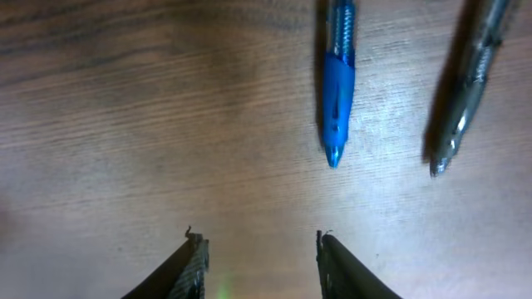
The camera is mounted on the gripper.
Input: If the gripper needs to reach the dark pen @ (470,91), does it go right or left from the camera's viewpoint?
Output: right
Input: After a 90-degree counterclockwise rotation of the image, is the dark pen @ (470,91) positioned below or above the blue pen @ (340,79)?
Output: above
